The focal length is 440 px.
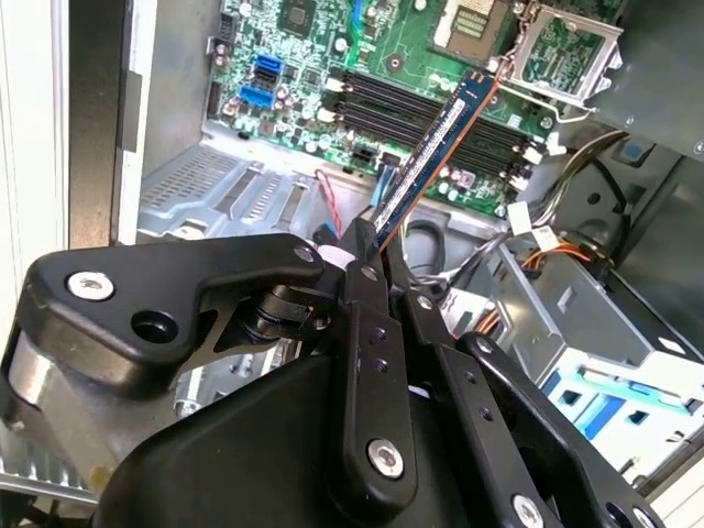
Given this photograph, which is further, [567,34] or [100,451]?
[567,34]

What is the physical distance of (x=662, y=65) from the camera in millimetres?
235

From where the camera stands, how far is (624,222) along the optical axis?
0.356 m

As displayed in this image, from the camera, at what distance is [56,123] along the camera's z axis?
6.64 inches

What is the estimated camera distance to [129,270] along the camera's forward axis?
0.075m

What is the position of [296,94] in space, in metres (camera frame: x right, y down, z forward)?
(-0.039, -0.120, 0.309)

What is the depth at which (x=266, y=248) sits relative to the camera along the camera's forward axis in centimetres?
10.5

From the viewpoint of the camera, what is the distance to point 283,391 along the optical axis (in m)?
0.075

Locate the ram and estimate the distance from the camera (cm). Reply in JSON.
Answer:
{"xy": [430, 152], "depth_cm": 14.3}

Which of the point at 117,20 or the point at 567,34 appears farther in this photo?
the point at 567,34

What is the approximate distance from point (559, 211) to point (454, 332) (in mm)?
131

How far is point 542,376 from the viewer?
0.801 feet

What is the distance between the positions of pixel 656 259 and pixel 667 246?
0.013 m

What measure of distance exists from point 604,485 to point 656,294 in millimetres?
315

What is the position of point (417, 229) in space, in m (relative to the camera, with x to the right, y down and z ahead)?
(0.056, -0.029, 0.368)

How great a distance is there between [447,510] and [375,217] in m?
0.105

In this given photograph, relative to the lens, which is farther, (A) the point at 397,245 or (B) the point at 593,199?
(B) the point at 593,199

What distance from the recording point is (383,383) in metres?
0.078
